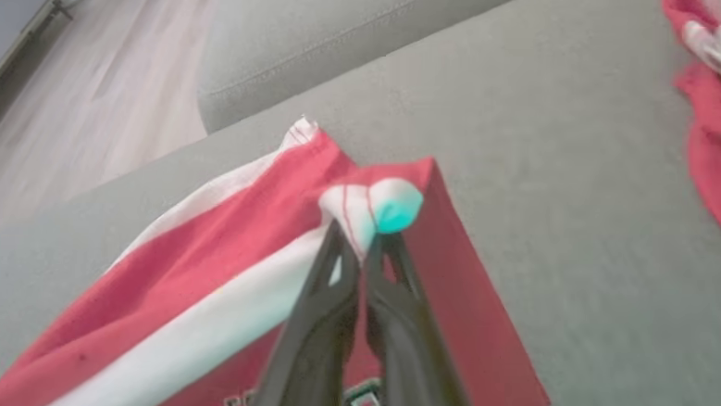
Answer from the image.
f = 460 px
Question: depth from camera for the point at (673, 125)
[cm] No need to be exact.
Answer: 22 cm.

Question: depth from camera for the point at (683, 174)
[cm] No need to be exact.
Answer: 20 cm.

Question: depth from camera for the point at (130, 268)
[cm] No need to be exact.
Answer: 28 cm.

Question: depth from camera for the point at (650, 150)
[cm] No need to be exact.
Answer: 21 cm.

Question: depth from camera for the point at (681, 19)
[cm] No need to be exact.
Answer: 20 cm.

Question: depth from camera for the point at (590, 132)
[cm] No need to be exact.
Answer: 23 cm.

